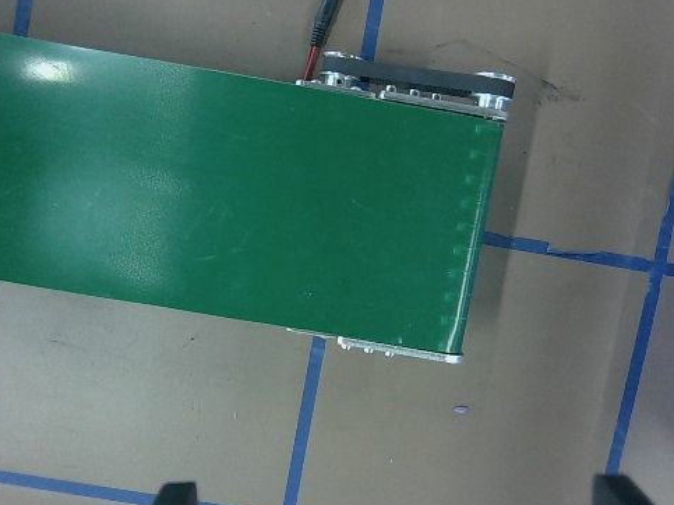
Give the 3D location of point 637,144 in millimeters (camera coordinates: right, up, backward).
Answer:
(220, 79, -469)

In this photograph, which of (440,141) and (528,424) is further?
(528,424)

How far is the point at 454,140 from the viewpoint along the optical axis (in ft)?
1.297

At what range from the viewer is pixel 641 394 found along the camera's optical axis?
1.611ft

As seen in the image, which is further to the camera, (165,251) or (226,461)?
(226,461)

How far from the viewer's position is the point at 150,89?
392mm

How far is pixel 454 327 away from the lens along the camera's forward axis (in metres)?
0.410

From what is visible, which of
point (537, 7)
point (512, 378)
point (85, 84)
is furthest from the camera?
point (512, 378)

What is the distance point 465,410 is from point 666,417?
15.6 cm

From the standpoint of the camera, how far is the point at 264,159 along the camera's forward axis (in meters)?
0.397

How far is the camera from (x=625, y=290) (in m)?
0.482

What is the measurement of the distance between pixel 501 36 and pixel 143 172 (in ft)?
0.875

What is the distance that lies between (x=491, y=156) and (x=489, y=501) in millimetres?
273

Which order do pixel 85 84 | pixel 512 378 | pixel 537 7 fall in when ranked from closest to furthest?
pixel 85 84 < pixel 537 7 < pixel 512 378

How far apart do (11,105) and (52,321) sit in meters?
0.167

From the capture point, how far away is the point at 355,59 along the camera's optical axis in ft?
1.353

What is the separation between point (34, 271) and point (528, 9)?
37.8 centimetres

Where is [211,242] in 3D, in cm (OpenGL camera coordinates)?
(-7.8, 0.7, -40.2)

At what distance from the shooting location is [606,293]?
48.2 cm

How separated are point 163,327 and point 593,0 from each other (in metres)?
0.393

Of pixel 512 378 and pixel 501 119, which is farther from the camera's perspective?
pixel 512 378

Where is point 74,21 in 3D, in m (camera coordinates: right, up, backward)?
(-0.186, 0.163, -0.458)

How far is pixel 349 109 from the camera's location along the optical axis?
1.288 ft
